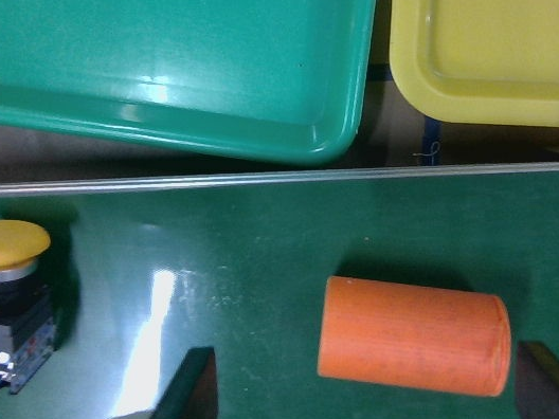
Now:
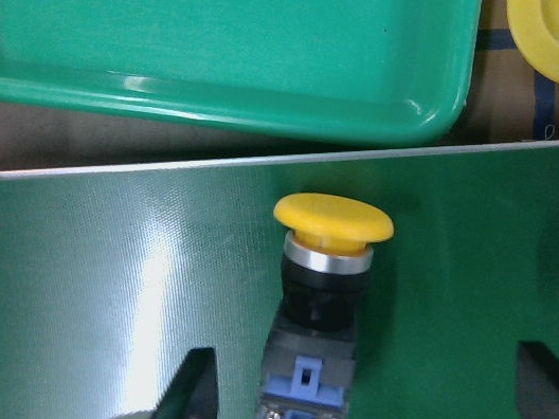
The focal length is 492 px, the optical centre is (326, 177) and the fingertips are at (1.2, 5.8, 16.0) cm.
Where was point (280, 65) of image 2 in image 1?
[216, 91]
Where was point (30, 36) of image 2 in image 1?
[14, 64]
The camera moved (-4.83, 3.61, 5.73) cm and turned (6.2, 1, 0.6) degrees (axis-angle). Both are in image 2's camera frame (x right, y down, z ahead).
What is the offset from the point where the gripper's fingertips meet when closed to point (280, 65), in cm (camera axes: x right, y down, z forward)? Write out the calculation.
In image 1: (216, 91)
Lens distortion: small
Without the rotation = (216, 91) rotated by (-6.2, -1, -0.6) degrees = (208, 146)
Shift in y = 146 − 65 = 81 px
Pixels from centre = 146 − 177 = -31 px
Depth = (focal length × move down − pixels from centre × move ahead) ÷ shift = (492 × 3.61 − (-31) × 5.73) ÷ 81 = (1776.12 − (-177.63)) ÷ 81 = 1953.75 ÷ 81 = 24.1 cm
Right of the camera = (x − centre x) × depth ÷ focal length = (280 − 326) × 24.1 ÷ 492 = -2.3 cm
Down from the camera = (y − centre y) × depth ÷ focal length = (65 − 177) × 24.1 ÷ 492 = -5.5 cm
From the fingertips = (right, down, depth) − fingertips = (-2.3, -5.5, 24.1) − (1.2, 5.8, 16.0) = (-3.5, -11.3, 8.1) cm
Between the fingers? no
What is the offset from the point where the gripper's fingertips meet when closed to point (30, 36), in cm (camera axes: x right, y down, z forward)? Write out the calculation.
In image 1: (14, 64)
Lens distortion: small
Without the rotation = (14, 64) rotated by (-6.2, -1, -0.6) degrees = (7, 121)
Shift in y = 121 − 36 = 85 px
Pixels from centre = 121 − 177 = -56 px
Depth = (focal length × move down − pixels from centre × move ahead) ÷ shift = (492 × 3.61 − (-56) × 5.73) ÷ 85 = (1776.12 − (-320.88)) ÷ 85 = 2097 ÷ 85 = 24.7 cm
Right of the camera = (x − centre x) × depth ÷ focal length = (30 − 326) × 24.7 ÷ 492 = -14.9 cm
Down from the camera = (y − centre y) × depth ÷ focal length = (36 − 177) × 24.7 ÷ 492 = -7.1 cm
From the fingertips = (right, down, depth) − fingertips = (-14.9, -7.1, 24.7) − (1.2, 5.8, 16.0) = (-16.1, -12.9, 8.7) cm
Between the fingers? no
